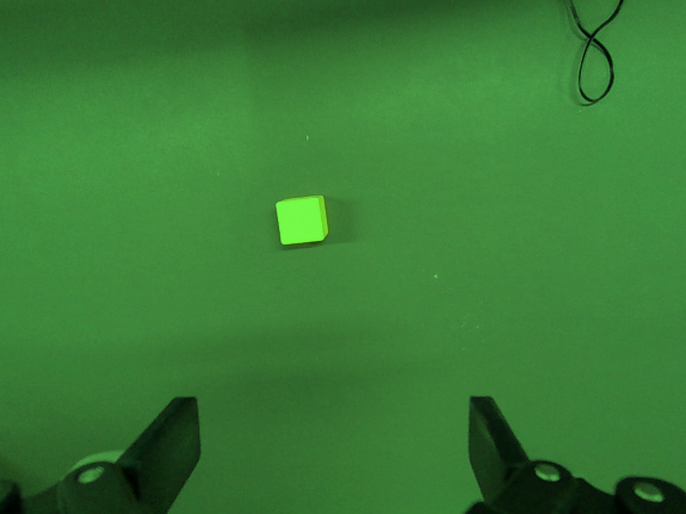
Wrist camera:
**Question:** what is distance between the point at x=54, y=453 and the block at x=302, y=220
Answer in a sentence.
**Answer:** My estimate is 51.4 centimetres.

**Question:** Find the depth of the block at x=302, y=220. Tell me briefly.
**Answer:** Roughly 53.5 centimetres.

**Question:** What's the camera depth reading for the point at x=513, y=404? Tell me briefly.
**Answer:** 60.3 centimetres or so.

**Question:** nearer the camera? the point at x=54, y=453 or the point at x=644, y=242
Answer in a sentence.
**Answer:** I'd say the point at x=644, y=242.

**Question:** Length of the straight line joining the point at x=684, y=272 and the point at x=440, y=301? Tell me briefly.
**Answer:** Straight line: 30.1 centimetres.

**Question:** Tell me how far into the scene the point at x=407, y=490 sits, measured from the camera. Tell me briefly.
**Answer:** Looks like 63.8 centimetres.

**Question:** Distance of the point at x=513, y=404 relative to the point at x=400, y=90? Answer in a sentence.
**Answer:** That's roughly 42.9 centimetres.

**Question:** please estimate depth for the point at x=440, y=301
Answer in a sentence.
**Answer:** I'd say 58.8 centimetres.

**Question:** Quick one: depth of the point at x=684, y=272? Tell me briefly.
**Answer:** Around 55.5 centimetres.

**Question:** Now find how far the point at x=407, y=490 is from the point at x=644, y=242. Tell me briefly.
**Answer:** Just about 45.0 centimetres.

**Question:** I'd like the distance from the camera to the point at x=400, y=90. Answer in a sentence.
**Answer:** I'd estimate 54.8 centimetres.

